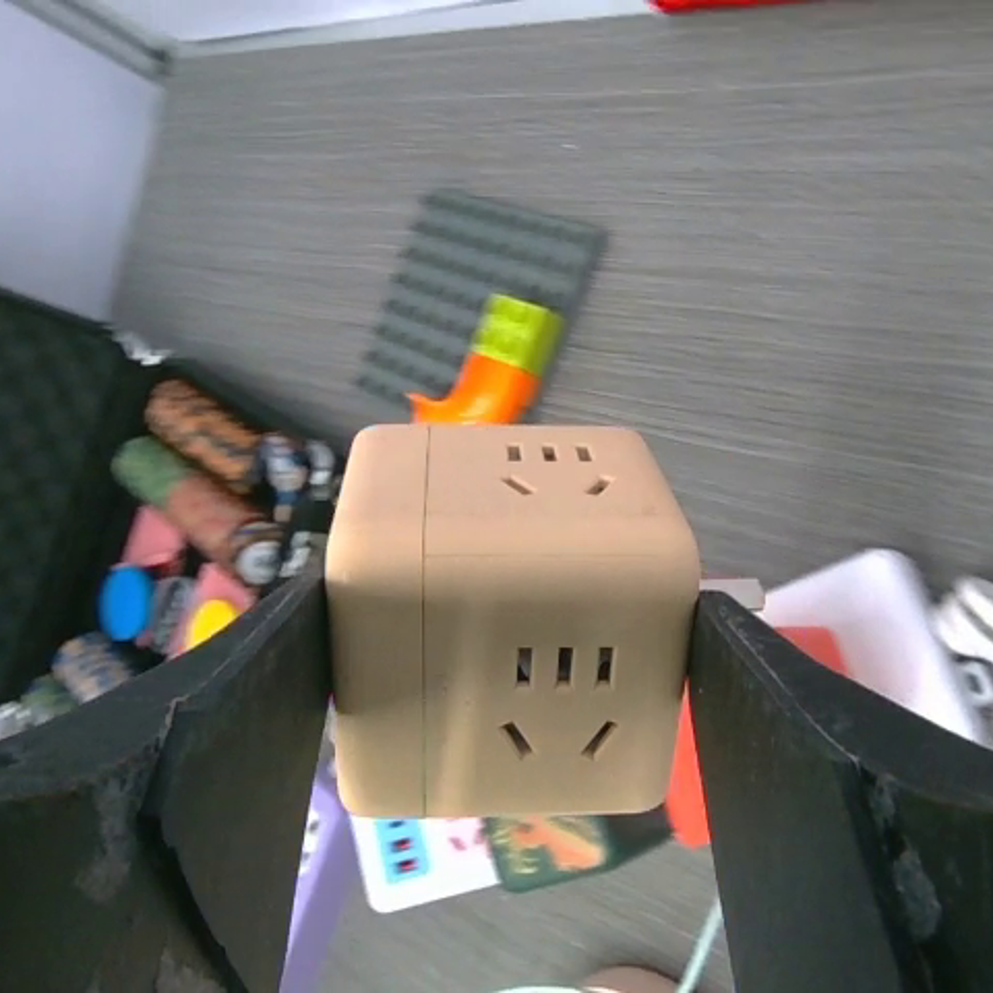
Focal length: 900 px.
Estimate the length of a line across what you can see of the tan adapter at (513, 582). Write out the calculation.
Actual span ≈ 6.7 cm
Endpoints: (513, 427), (513, 814)
Span in pixels = 814 - 427 = 387 px
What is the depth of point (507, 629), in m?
0.134
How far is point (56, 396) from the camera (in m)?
0.614
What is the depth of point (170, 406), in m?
0.581
